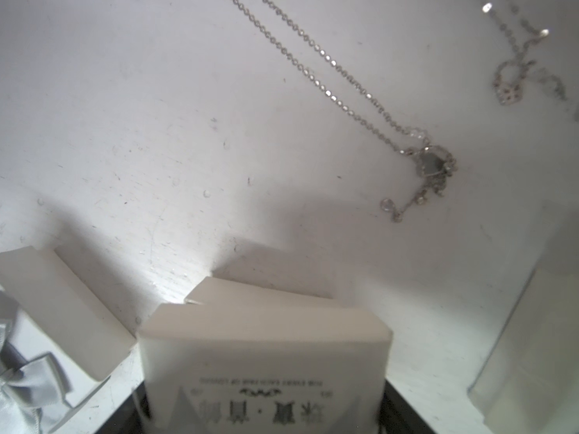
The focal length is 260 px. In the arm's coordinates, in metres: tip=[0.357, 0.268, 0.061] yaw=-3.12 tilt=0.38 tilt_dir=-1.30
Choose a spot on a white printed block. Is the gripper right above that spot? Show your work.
White printed block: at (265, 363)
Going straight down, the gripper lands at: (267, 380)
Offset right in the picture ≈ 0.002 m
Offset up in the picture ≈ 0.019 m
Picture right, in the arm's axes = (cos(yaw), sin(yaw)) = (cos(-3.12), sin(-3.12)) = (-1.000, -0.022)
Picture up, in the arm's axes = (-sin(yaw), cos(yaw)) = (0.022, -1.000)
Move = offset right × picture right + offset up × picture up = 0.002 × (-1.000, -0.022) + 0.019 × (0.022, -1.000) = (-0.002, -0.019) m
New position = tip + move = (0.357, 0.268) + (-0.002, -0.019) = (0.355, 0.249) m
Distance to move = √((-0.002)² + (-0.019)²) = 0.019 m
Lined up (within 0.02 m)? 0.019 < 0.02, so yes
